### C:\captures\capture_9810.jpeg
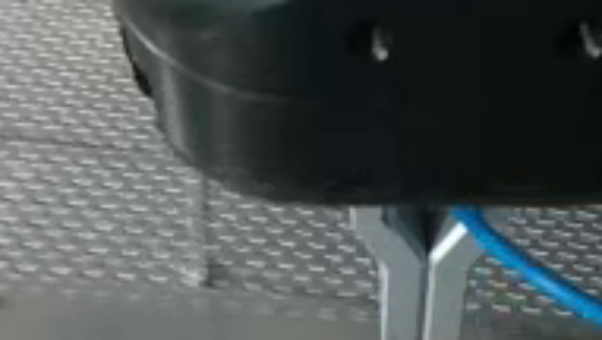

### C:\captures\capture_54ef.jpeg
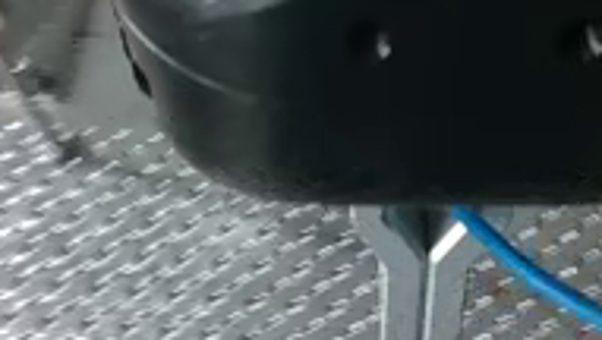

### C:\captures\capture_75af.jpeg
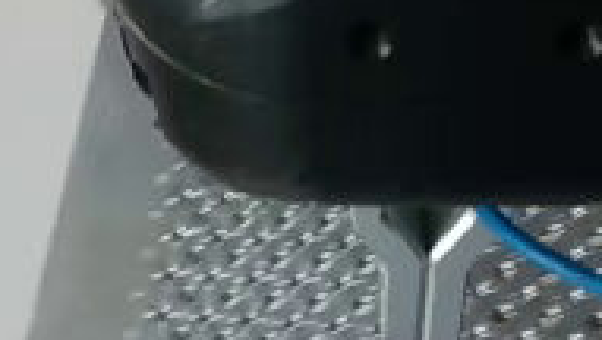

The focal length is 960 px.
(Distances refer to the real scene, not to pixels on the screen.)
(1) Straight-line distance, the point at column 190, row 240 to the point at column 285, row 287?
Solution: 2.1 inches
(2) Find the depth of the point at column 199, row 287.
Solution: 17.0 inches
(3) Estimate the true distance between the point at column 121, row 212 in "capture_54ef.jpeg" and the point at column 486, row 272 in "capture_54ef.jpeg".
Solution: 7.5 inches
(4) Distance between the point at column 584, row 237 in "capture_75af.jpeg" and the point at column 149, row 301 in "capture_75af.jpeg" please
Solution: 7.7 inches
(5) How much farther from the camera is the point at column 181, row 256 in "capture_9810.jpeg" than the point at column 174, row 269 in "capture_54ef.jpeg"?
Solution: 5.3 inches
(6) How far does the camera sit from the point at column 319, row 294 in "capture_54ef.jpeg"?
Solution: 18.4 inches
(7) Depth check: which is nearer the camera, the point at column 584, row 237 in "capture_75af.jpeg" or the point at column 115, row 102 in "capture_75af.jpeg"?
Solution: The point at column 584, row 237 in "capture_75af.jpeg"
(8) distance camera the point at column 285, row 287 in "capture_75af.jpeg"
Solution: 16.7 inches
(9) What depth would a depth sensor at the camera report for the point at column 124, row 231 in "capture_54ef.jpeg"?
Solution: 19.6 inches
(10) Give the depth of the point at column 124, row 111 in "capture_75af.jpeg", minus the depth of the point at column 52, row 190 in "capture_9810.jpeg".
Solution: -6.5 inches
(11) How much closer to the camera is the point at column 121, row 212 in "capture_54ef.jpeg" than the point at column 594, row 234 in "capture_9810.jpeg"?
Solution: 5.9 inches
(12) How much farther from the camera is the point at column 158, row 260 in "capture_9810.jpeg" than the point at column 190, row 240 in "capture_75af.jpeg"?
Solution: 6.7 inches
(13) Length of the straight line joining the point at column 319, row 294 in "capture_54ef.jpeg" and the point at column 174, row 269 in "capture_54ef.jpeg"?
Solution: 3.0 inches
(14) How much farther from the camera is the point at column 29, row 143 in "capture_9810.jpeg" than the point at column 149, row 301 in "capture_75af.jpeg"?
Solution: 9.9 inches
